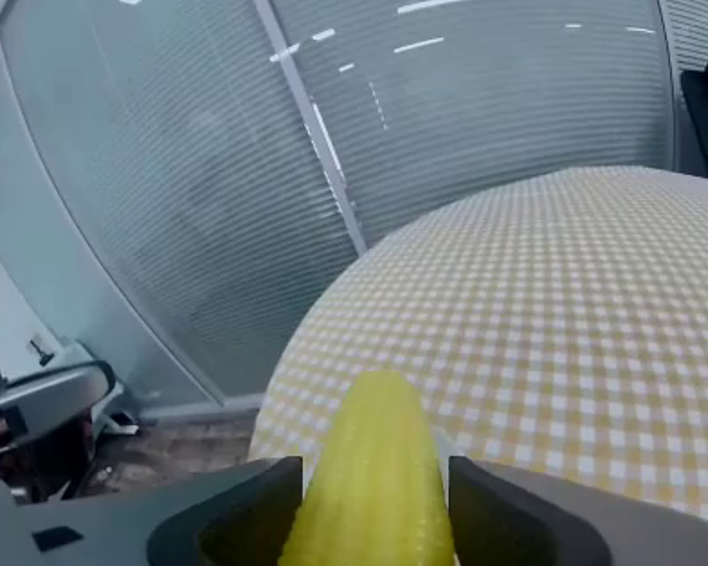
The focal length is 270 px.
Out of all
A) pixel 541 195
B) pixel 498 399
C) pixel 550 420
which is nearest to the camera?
pixel 550 420

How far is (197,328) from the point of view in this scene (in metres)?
1.106

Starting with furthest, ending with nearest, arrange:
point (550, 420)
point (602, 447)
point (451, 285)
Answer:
point (451, 285) → point (550, 420) → point (602, 447)

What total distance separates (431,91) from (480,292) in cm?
59.8

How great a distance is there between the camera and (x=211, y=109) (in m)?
0.687

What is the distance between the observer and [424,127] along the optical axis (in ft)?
2.183

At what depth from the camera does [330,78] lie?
0.633 m

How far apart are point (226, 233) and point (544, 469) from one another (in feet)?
3.178

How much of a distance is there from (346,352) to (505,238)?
11.32 inches

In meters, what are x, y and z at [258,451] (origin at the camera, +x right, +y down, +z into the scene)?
(-0.089, 0.149, 0.212)

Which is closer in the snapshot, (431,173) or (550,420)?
(550,420)

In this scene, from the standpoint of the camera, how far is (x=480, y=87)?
0.593m

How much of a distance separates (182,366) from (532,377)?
4.949 ft

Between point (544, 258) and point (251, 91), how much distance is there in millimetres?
791

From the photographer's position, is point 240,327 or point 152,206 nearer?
point 152,206

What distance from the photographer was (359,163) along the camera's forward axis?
73.3 centimetres

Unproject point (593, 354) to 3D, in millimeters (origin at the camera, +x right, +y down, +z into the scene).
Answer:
(189, 50, 165)

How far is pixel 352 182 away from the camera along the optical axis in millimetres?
761

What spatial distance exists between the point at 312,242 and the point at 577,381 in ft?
2.591

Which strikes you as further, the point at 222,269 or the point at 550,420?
the point at 222,269

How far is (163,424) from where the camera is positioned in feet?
4.966

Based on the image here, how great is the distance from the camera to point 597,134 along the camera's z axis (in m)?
0.574

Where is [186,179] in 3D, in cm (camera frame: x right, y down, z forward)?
(-52.6, -33.9, 79.4)
